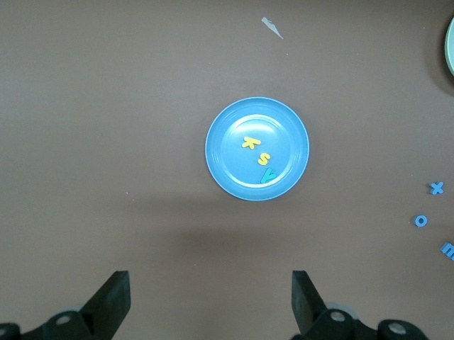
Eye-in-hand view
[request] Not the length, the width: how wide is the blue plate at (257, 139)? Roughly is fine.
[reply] 197 millimeters
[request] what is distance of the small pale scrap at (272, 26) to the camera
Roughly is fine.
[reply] 522 millimeters
